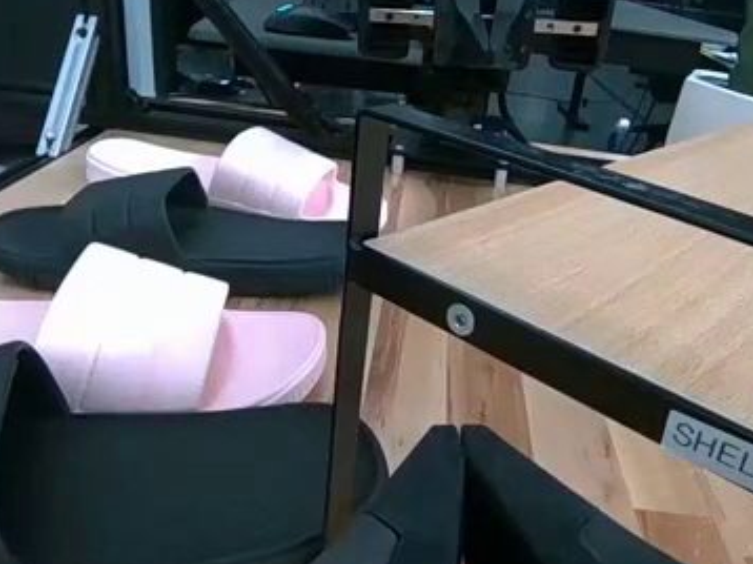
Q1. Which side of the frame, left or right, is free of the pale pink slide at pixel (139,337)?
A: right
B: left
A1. A

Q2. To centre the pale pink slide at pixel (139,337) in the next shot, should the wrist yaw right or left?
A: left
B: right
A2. A

